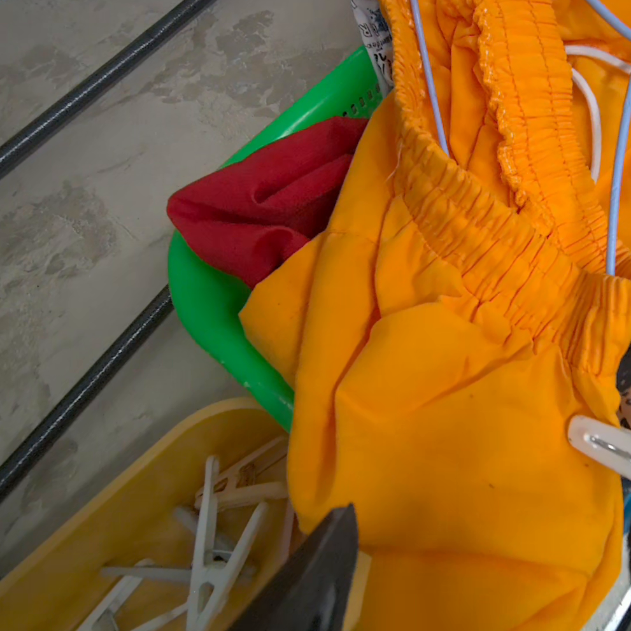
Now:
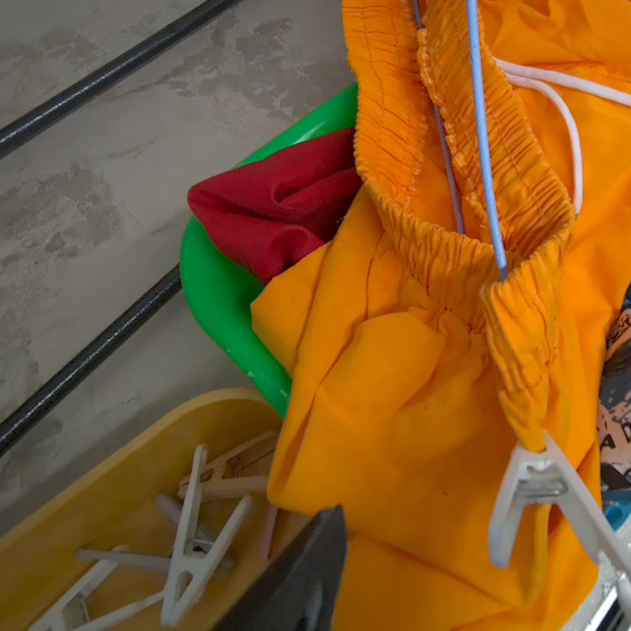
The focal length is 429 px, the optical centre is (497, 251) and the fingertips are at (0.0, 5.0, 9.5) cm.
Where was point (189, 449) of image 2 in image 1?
[200, 461]
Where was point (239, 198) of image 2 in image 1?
[219, 203]
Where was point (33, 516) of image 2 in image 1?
[50, 540]
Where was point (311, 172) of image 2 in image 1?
[293, 168]
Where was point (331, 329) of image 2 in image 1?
[339, 329]
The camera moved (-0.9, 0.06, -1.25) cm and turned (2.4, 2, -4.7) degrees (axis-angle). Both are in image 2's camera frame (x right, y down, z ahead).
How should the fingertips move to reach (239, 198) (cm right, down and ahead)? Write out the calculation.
Match in image 1: (219, 203)
Lens distortion: small
Corrected for the turn = (219, 203) rotated by (-2.4, -2, 4.7) degrees = (203, 197)
Disparity in x = 203 - 239 = -36 px
Pixels from centre = 203 - 497 = -294 px
Depth = (focal length * move right - pixels from centre * move ahead) / disparity = (429 * (-0.9) - (-294) * (-1.25)) / (-36) = (-386.1 - 367.5) / (-36) = -753.6 / (-36) = 20.9 cm
Right of the camera: about -12.6 cm
Down from the camera: about -2.4 cm
From the fingertips = (right, down, depth) - fingertips = (-12.6, -2.4, 20.9) - (0.0, 5.0, 9.5) = (-12.6, -7.4, 11.4) cm
Between the fingers? no
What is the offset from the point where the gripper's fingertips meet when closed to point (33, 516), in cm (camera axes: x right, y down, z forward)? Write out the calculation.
Match in image 1: (50, 540)
Lens distortion: small
Corrected for the turn = (50, 540) rotated by (-2.4, -2, 4.7) degrees = (-21, 538)
Disparity in x = -21 - 33 = -54 px
Pixels from centre = -21 - 497 = -518 px
Depth = (focal length * move right - pixels from centre * move ahead) / disparity = (429 * (-0.9) - (-518) * (-1.25)) / (-54) = (-386.1 - 647.5) / (-54) = -1033.6 / (-54) = 19.1 cm
Right of the camera: about -20.7 cm
Down from the camera: about 11.1 cm
From the fingertips = (right, down, depth) - fingertips = (-20.7, 11.1, 19.1) - (0.0, 5.0, 9.5) = (-20.7, 6.1, 9.6) cm
Between the fingers? no
